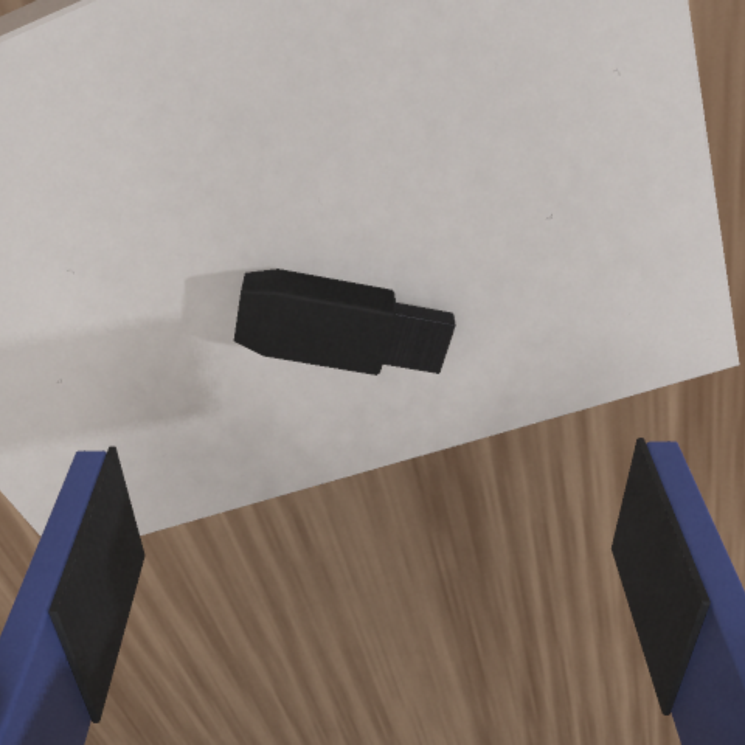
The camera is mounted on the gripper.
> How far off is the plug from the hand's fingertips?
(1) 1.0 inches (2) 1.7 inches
(2) 1.7 inches
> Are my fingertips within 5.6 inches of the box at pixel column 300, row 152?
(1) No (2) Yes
(2) Yes
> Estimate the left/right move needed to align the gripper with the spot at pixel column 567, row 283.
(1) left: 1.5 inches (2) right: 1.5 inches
(2) right: 1.5 inches
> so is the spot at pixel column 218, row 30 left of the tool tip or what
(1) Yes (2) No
(1) Yes
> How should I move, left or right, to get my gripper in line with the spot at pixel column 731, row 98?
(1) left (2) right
(2) right
